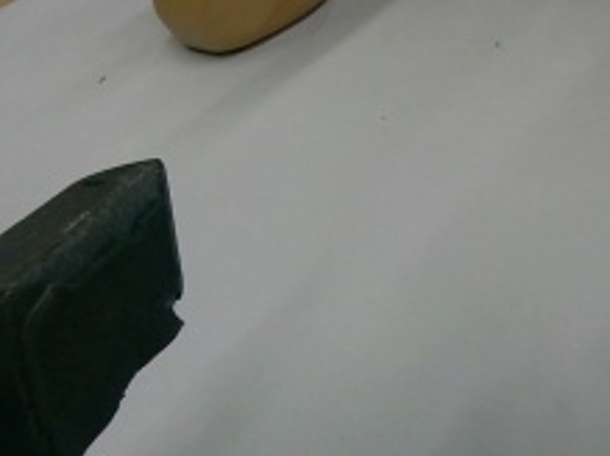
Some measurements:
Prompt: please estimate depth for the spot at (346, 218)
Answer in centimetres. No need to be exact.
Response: 19 cm

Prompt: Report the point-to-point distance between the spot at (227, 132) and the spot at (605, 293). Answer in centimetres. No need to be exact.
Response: 15 cm

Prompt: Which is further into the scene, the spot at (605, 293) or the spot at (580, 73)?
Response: the spot at (580, 73)

